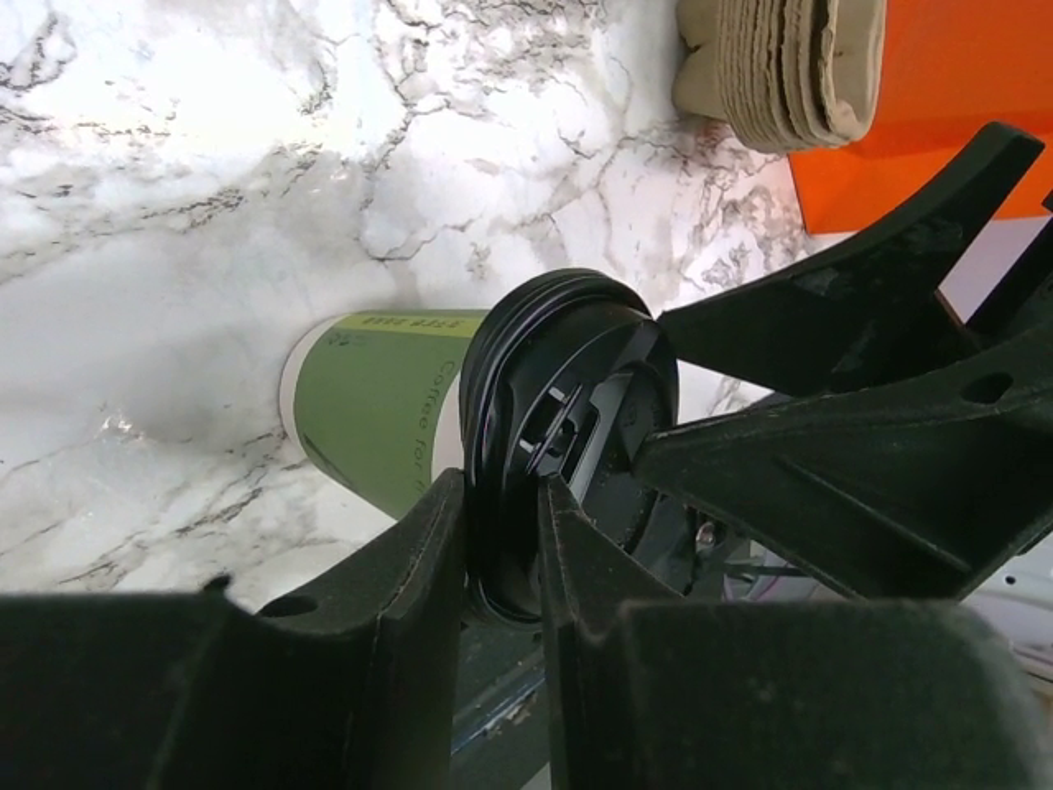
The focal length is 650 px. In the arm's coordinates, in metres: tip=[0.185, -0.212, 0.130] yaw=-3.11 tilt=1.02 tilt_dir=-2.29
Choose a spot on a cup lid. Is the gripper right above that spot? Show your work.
Cup lid: pixel (560, 413)
Spot straight below the gripper: (378, 447)
Offset right in the picture ≈ 0.006 m
Offset up in the picture ≈ 0.017 m
Picture right, in the arm's axes = (cos(yaw), sin(yaw)) = (cos(-3.11), sin(-3.11)) = (-1.000, -0.032)
Picture up, in the arm's axes = (-sin(yaw), cos(yaw)) = (0.032, -1.000)
Move = offset right × picture right + offset up × picture up = 0.006 × (-1.000, -0.032) + 0.017 × (0.032, -1.000) = (-0.005, -0.017) m
Target = tip + move = (0.185, -0.212) + (-0.005, -0.017) = (0.180, -0.229) m
Distance to move = √((-0.005)² + (-0.017)²) = 0.018 m
Lined up (within 0.02 m)? 0.018 < 0.02, so yes
